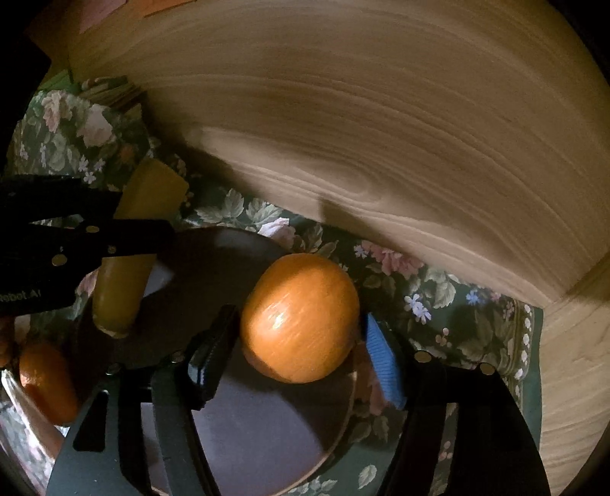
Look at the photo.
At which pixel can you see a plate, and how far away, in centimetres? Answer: (x=267, y=431), 10.6 centimeters
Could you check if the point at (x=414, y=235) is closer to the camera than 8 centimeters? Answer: no
